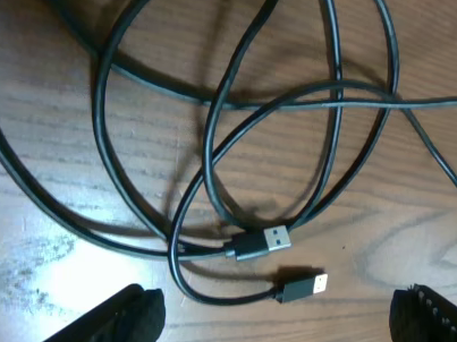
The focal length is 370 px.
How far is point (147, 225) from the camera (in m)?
0.17
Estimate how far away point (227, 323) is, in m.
0.23
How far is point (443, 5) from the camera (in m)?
0.22
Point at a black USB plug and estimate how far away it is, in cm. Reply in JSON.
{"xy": [248, 245], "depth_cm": 19.2}
